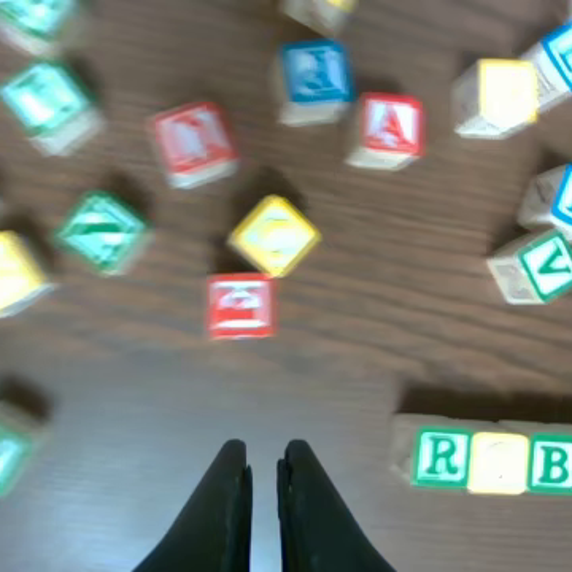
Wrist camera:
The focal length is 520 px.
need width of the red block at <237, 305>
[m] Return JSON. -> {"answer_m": 0.032}
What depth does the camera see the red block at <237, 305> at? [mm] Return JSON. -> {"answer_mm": 245}
